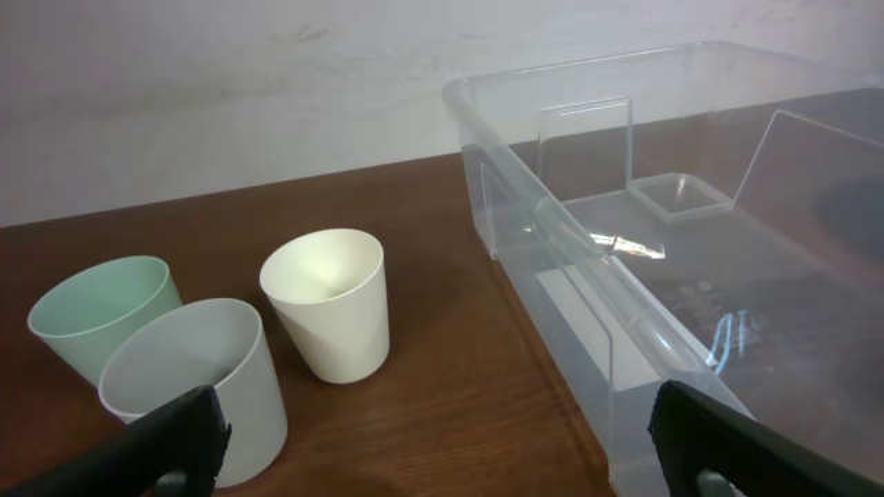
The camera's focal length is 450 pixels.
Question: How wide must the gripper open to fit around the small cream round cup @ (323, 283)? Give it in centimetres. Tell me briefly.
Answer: Something like 6.4 centimeters.

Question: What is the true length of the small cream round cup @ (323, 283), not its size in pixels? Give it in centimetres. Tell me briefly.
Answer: 9.9 centimeters end to end.

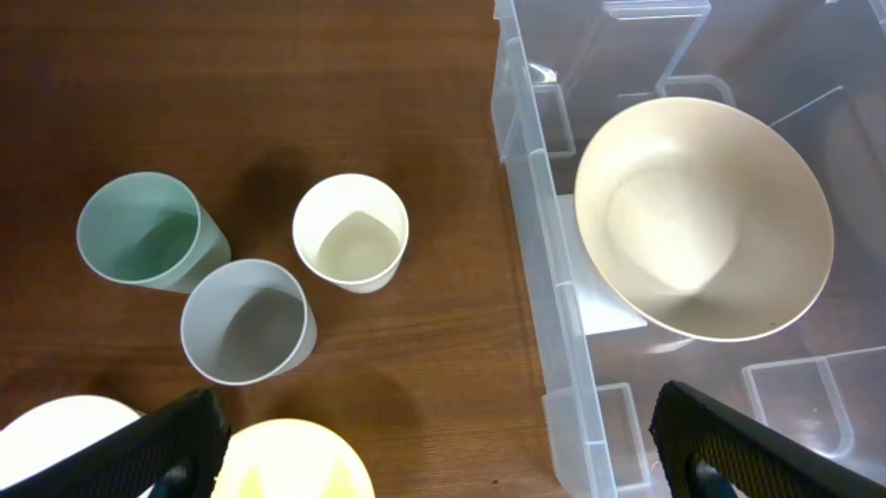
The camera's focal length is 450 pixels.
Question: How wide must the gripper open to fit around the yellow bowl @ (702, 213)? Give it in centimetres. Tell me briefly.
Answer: Something like 19.4 centimeters.

